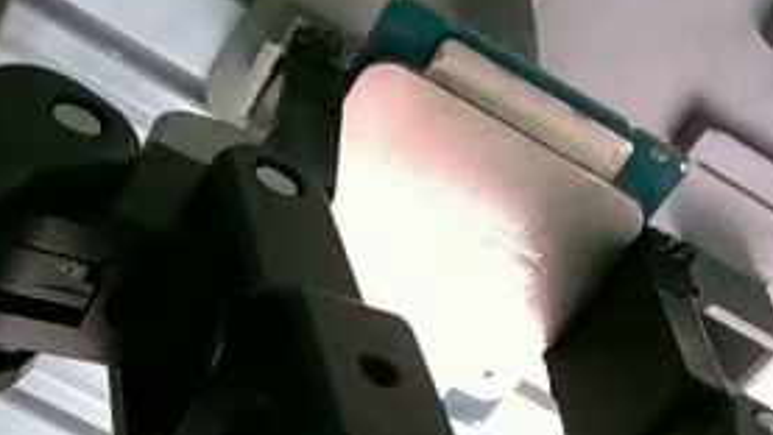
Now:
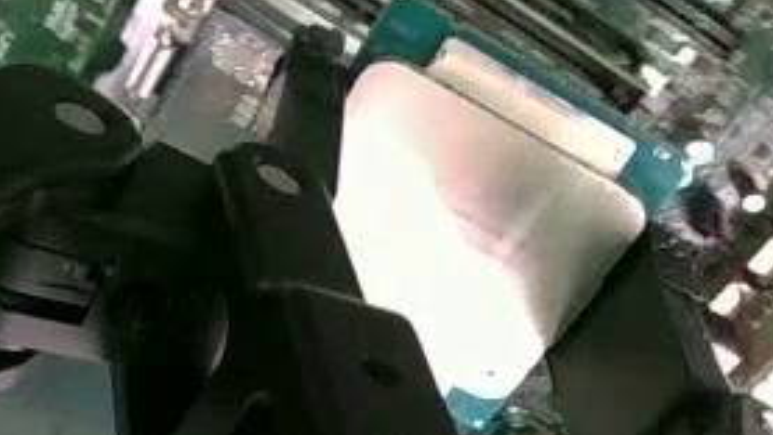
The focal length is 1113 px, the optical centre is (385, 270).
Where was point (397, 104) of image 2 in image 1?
moved
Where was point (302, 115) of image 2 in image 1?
on the gripper
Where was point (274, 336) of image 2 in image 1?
on the gripper
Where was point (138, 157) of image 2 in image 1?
on the gripper
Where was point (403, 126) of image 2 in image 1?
moved
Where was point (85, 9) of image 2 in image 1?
out of view
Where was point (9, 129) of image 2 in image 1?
on the gripper
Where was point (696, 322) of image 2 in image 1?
on the gripper
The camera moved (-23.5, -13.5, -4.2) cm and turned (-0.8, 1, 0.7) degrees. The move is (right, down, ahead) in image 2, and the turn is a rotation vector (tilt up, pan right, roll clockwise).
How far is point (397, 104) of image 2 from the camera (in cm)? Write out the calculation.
Same point in image 1: it moved, so can't triangulate
Estimated depth ~ 13.8 cm
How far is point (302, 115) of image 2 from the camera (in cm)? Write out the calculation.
Same point in image 1: it moves with the camera, so can't triangulate
Estimated depth ~ 13.0 cm
